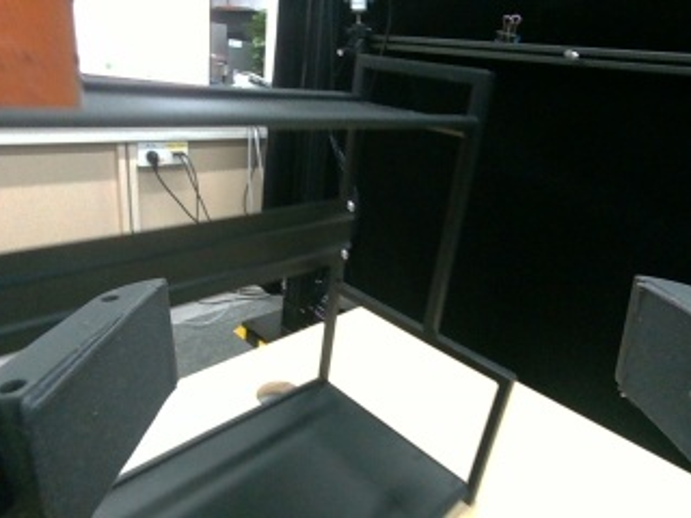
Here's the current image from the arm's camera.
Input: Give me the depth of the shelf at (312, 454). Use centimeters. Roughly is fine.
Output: I'd say 43 cm.
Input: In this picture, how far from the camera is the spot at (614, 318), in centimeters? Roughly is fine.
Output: I'd say 99 cm.
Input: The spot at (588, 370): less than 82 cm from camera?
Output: No.
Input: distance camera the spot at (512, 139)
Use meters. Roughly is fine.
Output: Roughly 1.09 m.
